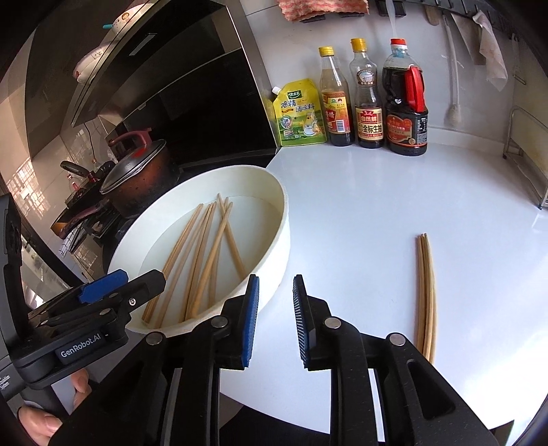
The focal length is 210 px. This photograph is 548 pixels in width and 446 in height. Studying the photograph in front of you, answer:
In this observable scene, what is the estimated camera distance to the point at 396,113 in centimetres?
32.2

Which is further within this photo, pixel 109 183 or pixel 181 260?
pixel 109 183

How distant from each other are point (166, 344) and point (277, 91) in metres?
0.57

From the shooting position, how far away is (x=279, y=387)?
167 mm

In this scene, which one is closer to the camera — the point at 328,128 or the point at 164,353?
the point at 164,353

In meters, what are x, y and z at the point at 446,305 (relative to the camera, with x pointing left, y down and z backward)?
(-0.189, 0.078, -0.165)

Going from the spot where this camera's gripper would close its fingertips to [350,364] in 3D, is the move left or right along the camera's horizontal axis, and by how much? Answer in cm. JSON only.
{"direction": "right", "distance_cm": 2.3}

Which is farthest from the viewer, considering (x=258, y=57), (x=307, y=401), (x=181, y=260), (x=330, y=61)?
(x=258, y=57)

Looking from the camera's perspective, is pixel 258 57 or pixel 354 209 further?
pixel 258 57

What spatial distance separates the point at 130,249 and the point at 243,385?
11.14 inches

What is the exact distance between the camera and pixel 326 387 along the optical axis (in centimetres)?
15.6

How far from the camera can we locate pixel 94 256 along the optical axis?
492mm

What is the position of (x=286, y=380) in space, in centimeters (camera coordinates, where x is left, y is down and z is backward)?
(-1.1, 14.3, -17.1)

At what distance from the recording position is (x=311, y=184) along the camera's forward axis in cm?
38.1

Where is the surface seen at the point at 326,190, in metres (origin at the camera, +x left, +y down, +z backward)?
(-0.090, -0.077, -0.356)

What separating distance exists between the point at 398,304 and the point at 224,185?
1.078ft

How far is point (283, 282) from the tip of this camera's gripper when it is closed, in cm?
12.7

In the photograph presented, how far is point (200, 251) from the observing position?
28.8cm

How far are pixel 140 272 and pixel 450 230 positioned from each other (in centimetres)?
49.3

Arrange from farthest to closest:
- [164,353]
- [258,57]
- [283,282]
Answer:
[258,57]
[283,282]
[164,353]

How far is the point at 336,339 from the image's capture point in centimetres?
6.8

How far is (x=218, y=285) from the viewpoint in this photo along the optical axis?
0.805ft

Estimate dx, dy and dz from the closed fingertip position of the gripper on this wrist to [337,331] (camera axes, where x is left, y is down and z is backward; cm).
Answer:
(-2.2, 0.0, 5.8)

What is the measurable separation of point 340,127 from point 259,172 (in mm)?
258

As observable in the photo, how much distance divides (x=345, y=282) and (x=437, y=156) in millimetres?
379

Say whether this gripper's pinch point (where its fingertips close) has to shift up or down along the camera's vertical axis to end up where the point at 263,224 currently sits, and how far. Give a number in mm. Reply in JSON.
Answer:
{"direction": "up", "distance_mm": 51}

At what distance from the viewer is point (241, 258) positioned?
26.8 centimetres
